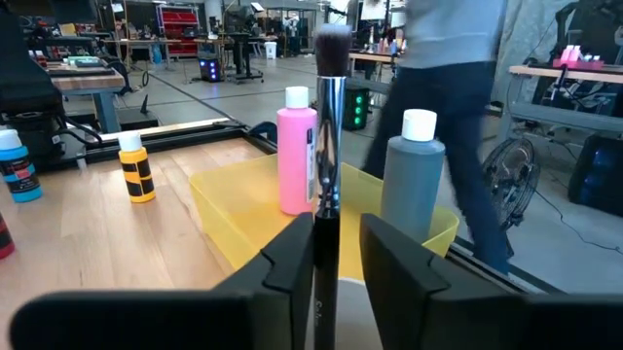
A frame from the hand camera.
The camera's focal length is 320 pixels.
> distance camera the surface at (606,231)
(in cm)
188.4 cm.
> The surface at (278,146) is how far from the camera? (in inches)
15.1 in.
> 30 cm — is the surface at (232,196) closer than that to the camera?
No.
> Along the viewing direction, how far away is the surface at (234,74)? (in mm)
5821 mm.
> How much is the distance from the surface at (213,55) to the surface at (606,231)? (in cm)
566.9 cm.
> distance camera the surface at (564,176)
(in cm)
259.8 cm.
